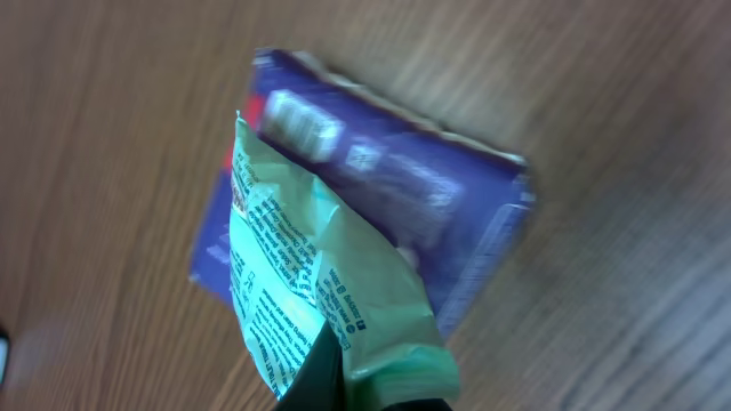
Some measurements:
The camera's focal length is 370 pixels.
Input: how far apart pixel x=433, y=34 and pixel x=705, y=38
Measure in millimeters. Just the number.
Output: 110
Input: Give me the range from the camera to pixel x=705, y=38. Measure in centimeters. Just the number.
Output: 14.8
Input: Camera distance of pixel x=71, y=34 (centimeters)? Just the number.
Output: 26.7
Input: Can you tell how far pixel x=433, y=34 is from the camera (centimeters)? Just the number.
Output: 18.3
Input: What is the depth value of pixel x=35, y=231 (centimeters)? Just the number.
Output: 32.0
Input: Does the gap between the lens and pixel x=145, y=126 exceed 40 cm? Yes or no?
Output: no
